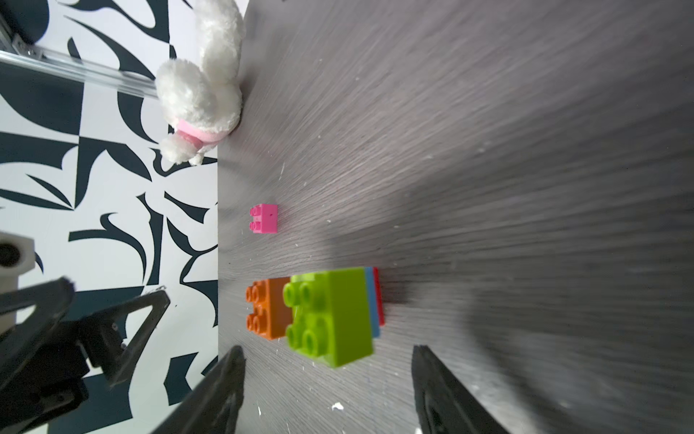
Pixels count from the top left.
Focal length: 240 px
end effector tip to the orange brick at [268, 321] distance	57 millimetres
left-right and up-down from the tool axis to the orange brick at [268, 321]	Left: 39 millimetres and down: 21 millimetres
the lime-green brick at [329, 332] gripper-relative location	Left: 4 millimetres, up: 10 millimetres and forward: 3 millimetres
